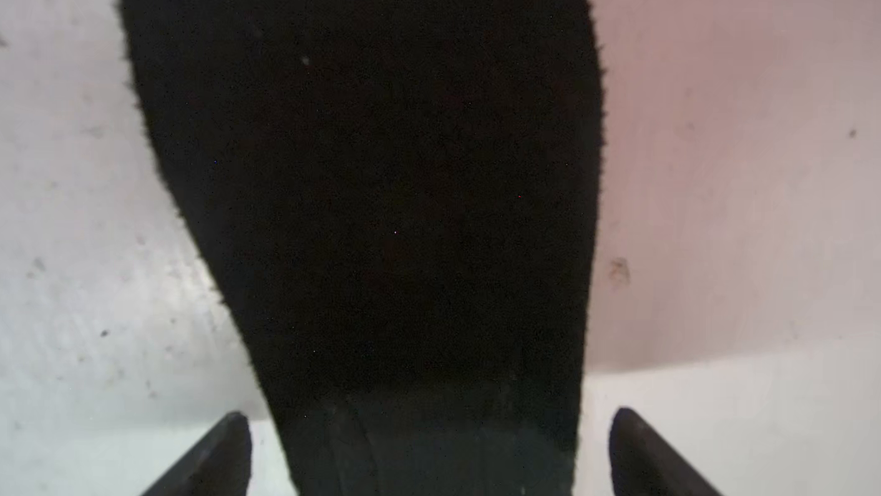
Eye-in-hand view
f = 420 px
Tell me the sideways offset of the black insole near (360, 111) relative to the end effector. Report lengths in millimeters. left: 15
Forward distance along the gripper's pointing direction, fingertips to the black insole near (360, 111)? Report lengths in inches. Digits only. 0.6
